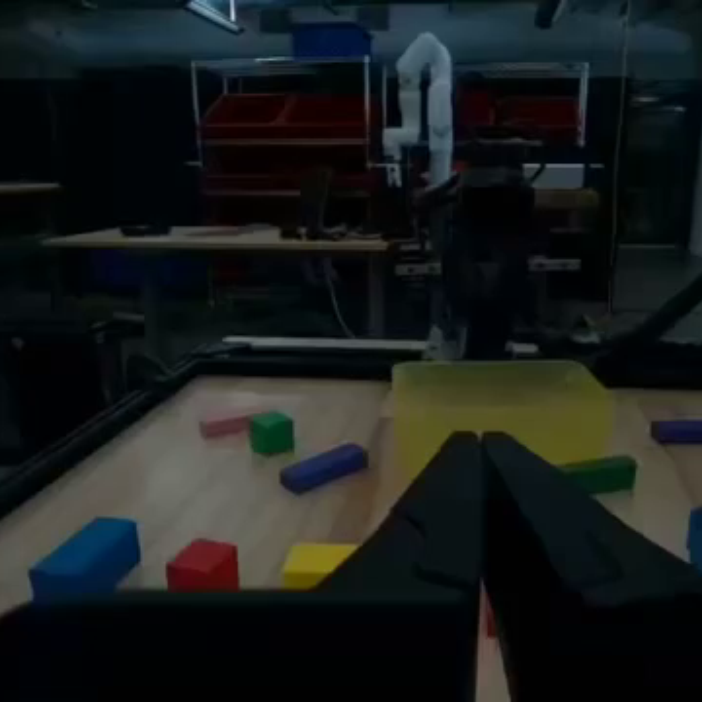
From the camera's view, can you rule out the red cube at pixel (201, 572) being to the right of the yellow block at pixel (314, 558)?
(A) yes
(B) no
A
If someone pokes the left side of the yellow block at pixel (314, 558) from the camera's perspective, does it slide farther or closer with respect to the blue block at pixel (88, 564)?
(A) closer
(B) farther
B
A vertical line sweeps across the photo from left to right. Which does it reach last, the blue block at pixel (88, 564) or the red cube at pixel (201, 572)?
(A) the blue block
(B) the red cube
B
